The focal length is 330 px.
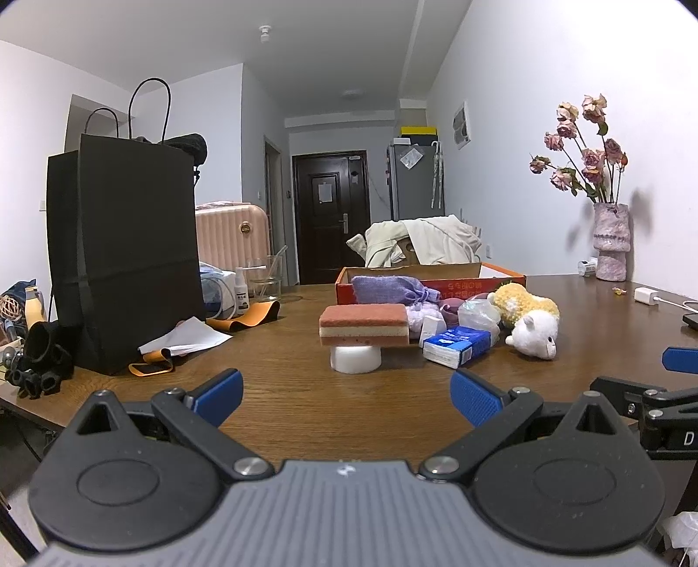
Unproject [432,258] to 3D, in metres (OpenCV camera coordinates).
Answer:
(0.374, -0.146, 1.406)

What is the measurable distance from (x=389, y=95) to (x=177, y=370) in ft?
14.342

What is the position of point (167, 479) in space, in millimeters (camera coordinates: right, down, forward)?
(-35, 36, 48)

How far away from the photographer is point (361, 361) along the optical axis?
0.351 meters

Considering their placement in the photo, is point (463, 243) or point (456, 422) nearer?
point (456, 422)

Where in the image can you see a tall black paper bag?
[126,257]

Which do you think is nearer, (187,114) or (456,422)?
(456,422)

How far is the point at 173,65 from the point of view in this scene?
88.88 inches

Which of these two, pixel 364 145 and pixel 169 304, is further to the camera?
pixel 364 145

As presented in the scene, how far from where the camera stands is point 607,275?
29.96 inches

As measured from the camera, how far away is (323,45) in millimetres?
2429

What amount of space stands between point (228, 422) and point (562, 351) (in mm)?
392

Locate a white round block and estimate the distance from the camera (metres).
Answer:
(355, 358), 0.350 metres

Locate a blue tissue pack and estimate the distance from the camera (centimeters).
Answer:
[455, 345], 34.5 centimeters

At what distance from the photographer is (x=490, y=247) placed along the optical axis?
2.070 m

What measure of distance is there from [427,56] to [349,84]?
1226mm

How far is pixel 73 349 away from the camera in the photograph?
350 mm

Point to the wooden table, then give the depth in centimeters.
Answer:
(284, 371), 36.9 centimeters

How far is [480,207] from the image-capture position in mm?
2171

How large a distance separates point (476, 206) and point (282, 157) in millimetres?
3056

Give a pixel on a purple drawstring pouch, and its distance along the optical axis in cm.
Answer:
(387, 290), 46.4 cm

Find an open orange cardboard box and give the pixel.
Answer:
(429, 279)

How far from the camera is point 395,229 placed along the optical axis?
144.8 cm
